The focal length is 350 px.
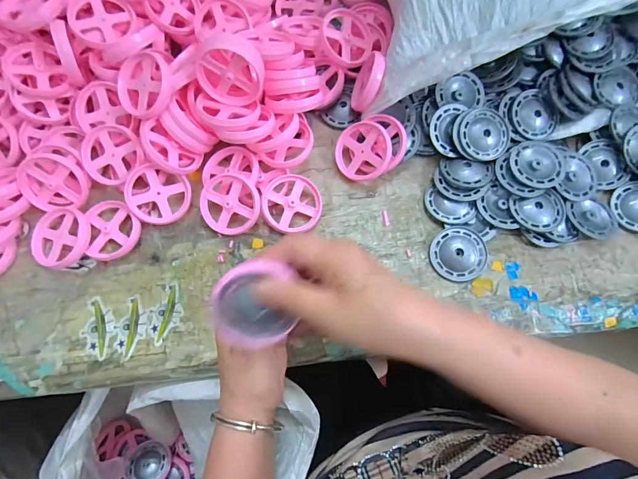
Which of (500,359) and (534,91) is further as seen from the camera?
(534,91)

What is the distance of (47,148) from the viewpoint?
40.2 centimetres

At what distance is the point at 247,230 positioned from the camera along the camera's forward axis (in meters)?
0.386

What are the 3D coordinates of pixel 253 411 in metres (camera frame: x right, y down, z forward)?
(-0.054, 0.141, 0.291)

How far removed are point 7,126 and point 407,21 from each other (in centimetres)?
45.8

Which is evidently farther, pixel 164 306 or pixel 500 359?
pixel 164 306

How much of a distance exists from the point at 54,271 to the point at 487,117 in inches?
19.57

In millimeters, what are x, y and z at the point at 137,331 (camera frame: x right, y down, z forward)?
(-183, 93, 361)

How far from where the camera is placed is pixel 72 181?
1.282 ft

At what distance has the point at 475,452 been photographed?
0.752 ft

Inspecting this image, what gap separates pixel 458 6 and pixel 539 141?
0.170 m

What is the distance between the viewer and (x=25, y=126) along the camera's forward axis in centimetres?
41.8

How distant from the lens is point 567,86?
1.306 ft

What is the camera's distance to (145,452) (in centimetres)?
53.6

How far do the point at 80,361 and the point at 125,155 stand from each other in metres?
0.219

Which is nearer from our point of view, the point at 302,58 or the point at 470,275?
the point at 470,275

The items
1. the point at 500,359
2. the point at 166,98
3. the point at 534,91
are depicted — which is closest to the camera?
the point at 500,359

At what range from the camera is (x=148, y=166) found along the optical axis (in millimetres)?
383

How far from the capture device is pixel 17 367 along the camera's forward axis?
1.150 feet

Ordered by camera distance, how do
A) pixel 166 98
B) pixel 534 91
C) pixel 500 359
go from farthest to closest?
pixel 534 91 > pixel 166 98 > pixel 500 359

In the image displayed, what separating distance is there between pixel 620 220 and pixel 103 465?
63.6 centimetres

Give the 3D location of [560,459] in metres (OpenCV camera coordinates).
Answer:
(0.138, 0.125, 0.198)

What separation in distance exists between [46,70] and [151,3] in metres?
0.139
